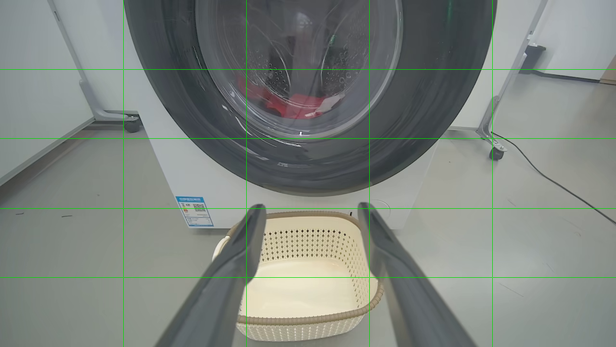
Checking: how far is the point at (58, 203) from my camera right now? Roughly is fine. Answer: 689 millimetres.
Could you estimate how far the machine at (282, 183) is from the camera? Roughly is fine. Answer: 407 millimetres.
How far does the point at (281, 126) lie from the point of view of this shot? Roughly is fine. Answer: 410 millimetres.
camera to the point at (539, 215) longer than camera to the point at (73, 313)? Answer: Yep.
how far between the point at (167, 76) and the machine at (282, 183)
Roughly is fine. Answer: 241 millimetres.
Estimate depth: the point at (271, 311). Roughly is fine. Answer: 471 millimetres.
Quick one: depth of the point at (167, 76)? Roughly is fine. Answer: 352 millimetres.
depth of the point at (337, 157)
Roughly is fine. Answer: 409 millimetres.
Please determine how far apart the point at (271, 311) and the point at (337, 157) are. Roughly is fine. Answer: 333 millimetres.
